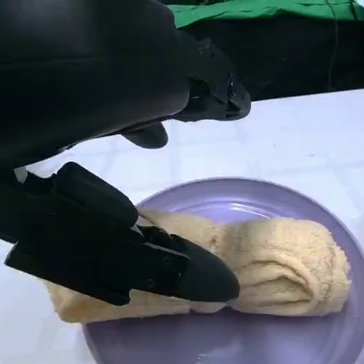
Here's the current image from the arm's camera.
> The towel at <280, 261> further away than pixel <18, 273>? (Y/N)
N.
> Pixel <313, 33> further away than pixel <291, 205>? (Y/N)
Y.
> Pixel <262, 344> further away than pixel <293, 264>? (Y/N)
Y.
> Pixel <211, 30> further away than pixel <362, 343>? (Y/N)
Y.
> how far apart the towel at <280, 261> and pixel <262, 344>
Around 62 mm.
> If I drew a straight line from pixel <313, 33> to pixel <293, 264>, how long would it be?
Around 662 mm.
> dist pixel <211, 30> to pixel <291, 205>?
Around 556 mm.
